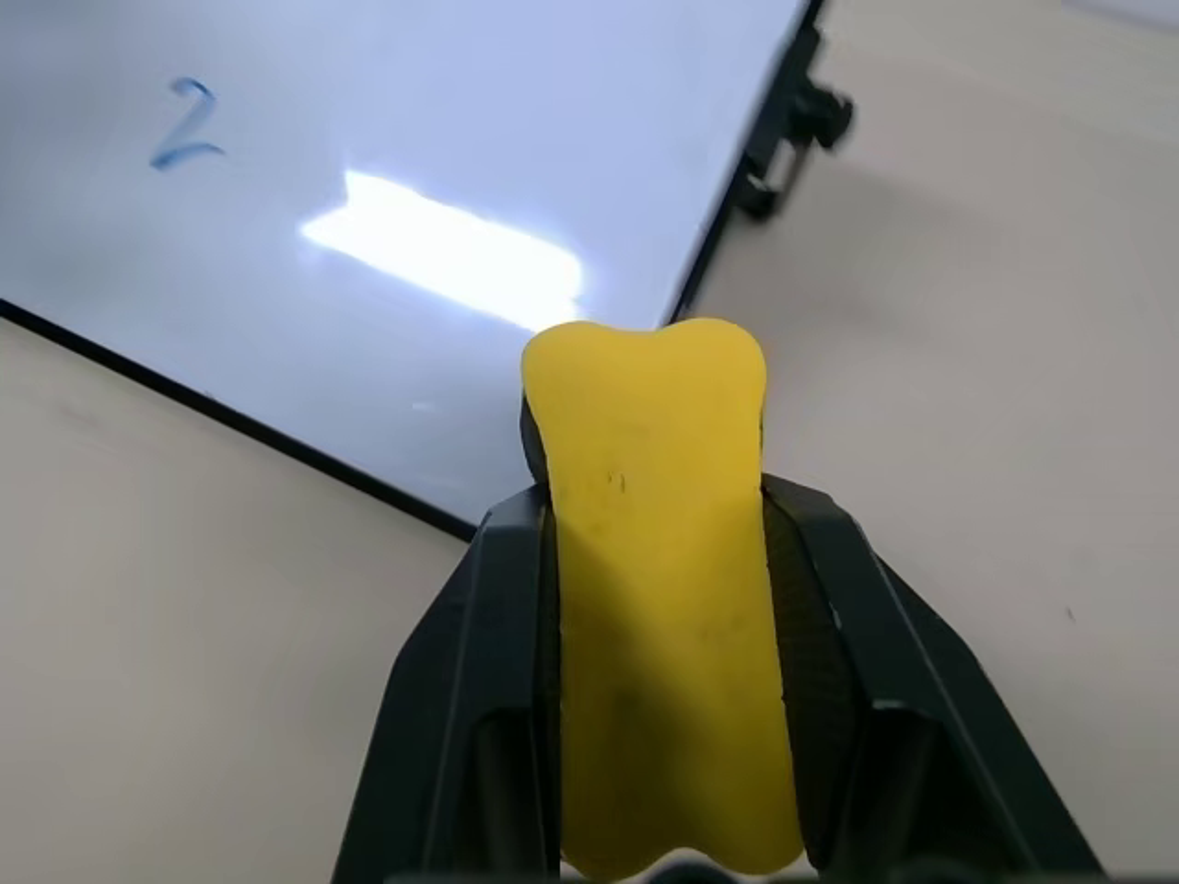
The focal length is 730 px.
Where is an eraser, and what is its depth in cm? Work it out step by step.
Pixel: (654, 590)
Edge pixels: (641, 333), (680, 845)
Size in the image = sqrt((680 - 641)**2 + (845 - 333)**2) = 513 px
Physical size ~ 6.2 cm
Depth = focal length * physical size / size in the image = 730 * 6.2 / 513 = 8.8 cm
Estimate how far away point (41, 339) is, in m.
0.199
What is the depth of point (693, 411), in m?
0.095
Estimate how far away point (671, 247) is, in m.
0.179
